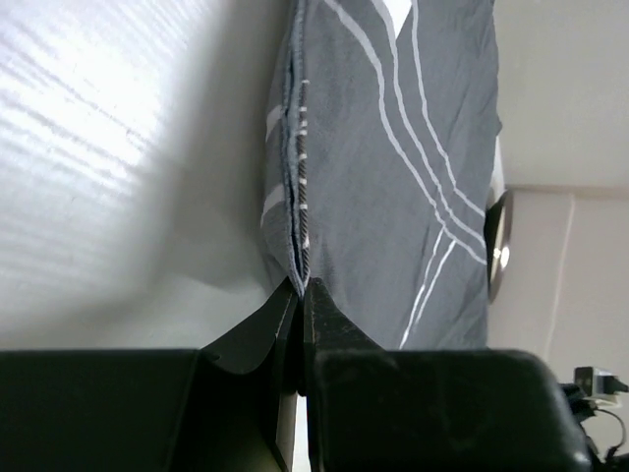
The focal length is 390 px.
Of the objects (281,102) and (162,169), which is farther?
(281,102)

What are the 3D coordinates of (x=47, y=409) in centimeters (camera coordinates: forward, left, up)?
(3.1, 2.2, -1.4)

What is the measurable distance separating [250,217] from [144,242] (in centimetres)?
4.9

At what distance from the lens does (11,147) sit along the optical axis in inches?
3.63

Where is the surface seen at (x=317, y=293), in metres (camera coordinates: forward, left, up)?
(0.119, 0.000, -0.016)

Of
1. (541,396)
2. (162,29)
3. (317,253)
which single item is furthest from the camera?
(317,253)

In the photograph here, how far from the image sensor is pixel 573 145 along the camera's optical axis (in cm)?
73.8

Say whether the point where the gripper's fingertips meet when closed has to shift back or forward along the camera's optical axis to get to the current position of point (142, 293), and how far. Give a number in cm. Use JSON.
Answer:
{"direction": "back", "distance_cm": 2.2}

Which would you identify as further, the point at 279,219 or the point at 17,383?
the point at 279,219

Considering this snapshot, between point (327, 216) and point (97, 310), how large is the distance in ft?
0.388

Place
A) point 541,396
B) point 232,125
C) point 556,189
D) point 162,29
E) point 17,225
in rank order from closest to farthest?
point 541,396 → point 17,225 → point 162,29 → point 232,125 → point 556,189

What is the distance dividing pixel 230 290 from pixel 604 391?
549 millimetres

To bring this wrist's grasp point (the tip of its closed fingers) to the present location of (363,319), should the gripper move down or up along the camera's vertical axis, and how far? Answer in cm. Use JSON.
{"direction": "down", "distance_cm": 3.7}

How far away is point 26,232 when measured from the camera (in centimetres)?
9.7

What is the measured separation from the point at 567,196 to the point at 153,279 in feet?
3.306

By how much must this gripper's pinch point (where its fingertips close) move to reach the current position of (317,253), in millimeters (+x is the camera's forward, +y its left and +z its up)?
(47, -6, 10)

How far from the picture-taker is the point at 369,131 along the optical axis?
23.3 centimetres

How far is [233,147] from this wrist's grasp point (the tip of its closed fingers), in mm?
60

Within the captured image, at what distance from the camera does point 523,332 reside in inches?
33.15

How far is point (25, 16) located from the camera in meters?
0.091

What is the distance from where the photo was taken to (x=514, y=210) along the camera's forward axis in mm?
939

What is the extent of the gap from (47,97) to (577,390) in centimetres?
60.3

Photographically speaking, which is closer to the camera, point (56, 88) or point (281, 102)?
point (56, 88)

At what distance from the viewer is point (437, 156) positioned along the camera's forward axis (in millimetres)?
357

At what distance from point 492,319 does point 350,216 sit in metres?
0.778

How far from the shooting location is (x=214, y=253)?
151mm

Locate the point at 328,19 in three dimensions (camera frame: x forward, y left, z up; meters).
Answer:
(0.178, -0.005, 0.104)
